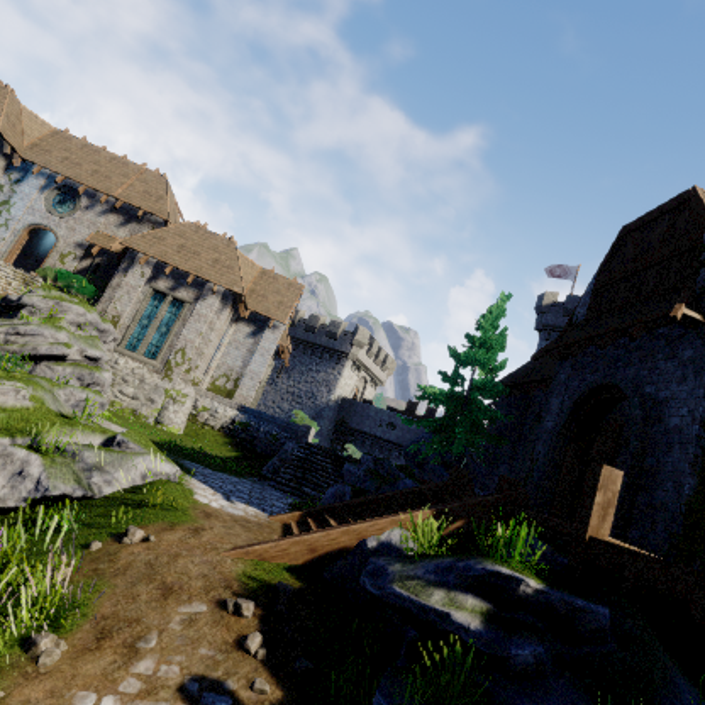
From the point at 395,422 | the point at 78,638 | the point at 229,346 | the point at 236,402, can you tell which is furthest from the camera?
the point at 395,422

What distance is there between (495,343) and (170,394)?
54.1 ft

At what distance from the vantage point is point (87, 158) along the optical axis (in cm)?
3378

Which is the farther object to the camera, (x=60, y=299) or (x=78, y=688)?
(x=60, y=299)

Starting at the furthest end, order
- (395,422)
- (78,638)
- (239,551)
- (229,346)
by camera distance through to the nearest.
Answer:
(395,422)
(229,346)
(239,551)
(78,638)

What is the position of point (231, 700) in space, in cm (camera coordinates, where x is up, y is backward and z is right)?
(-423, -728, -144)

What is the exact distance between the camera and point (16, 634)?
22.4 ft

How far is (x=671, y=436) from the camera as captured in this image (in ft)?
34.5

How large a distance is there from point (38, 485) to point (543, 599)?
942cm

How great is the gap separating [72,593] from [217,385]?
2438 centimetres

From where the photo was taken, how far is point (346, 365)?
176 feet

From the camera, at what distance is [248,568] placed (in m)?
9.66

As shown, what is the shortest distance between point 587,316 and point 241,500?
36.0 ft

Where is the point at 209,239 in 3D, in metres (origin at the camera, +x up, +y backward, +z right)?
(6.62, -31.64, -8.13)

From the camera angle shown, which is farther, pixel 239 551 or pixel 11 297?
pixel 11 297

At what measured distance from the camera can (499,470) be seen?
80.9 ft

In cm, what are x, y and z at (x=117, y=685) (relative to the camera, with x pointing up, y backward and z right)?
(-389, -710, -272)

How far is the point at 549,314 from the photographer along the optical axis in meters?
44.1

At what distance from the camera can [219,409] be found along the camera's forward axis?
30029 millimetres

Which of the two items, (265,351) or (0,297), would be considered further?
(265,351)

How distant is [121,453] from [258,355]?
20136 mm

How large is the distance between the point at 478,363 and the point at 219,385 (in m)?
15.6

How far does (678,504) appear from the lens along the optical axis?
9.75m
